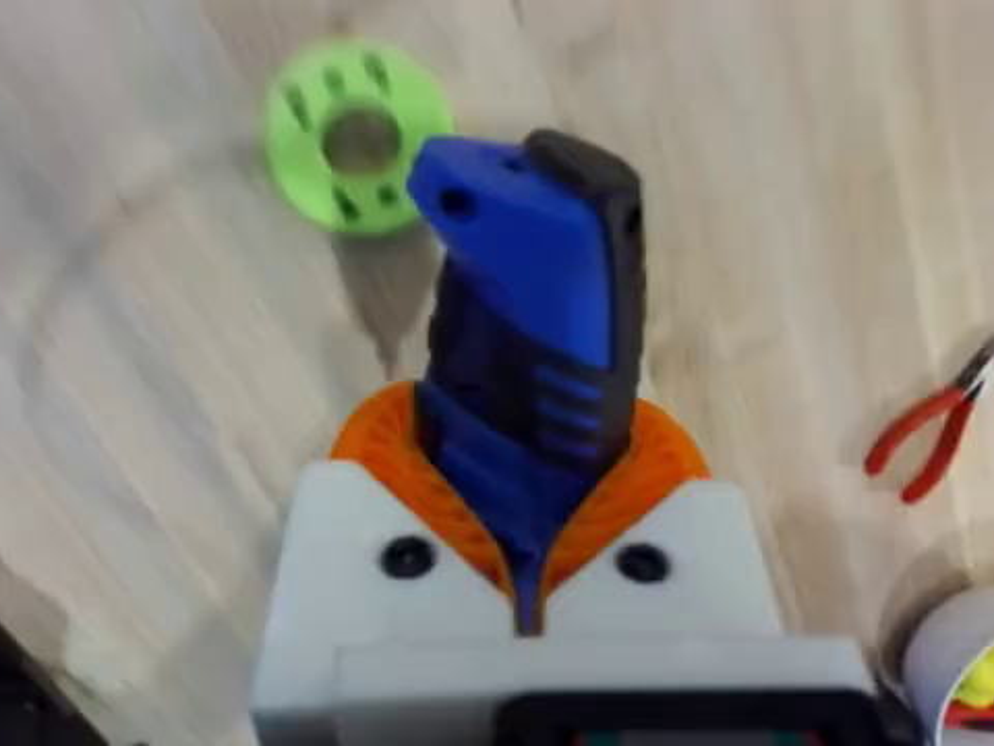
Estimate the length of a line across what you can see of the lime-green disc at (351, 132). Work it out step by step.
Real size ≈ 8.4 cm
Edges: (317, 219), (385, 48)
Size in pixels = √((385 − 317)² + (219 − 48)²) = 184 px
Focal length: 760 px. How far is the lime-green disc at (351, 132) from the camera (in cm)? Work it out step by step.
Depth = focal length × real size / size in pixels = 760 × 8.4 / 184 = 34.7 cm
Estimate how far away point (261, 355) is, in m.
0.392
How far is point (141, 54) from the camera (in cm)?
34.0
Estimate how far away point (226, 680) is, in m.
0.447
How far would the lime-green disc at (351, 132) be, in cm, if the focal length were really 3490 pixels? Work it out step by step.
Depth = focal length × real size / size in pixels = 3490 × 8.4 / 184 = 159.3 cm
